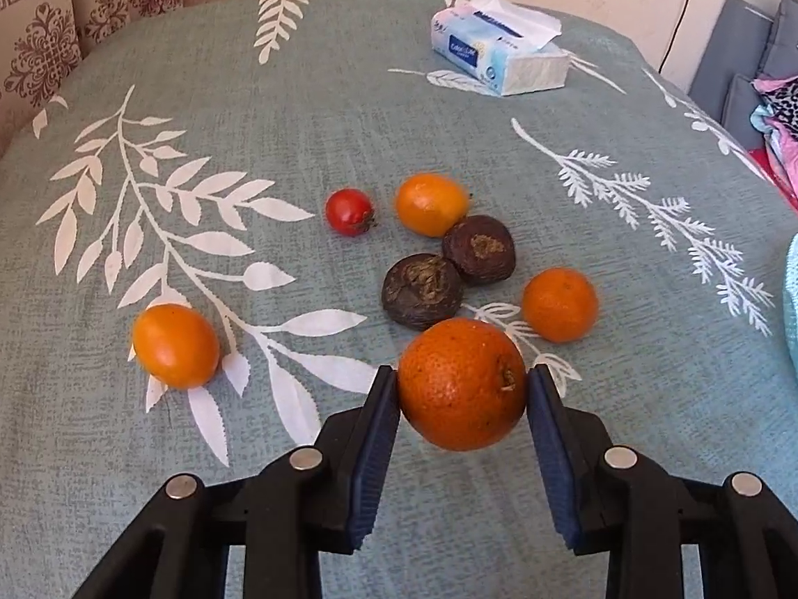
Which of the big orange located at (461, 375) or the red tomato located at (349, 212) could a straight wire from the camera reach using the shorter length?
the big orange

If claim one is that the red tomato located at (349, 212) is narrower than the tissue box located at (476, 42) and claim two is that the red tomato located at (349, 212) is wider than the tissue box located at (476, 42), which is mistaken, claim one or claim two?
claim two

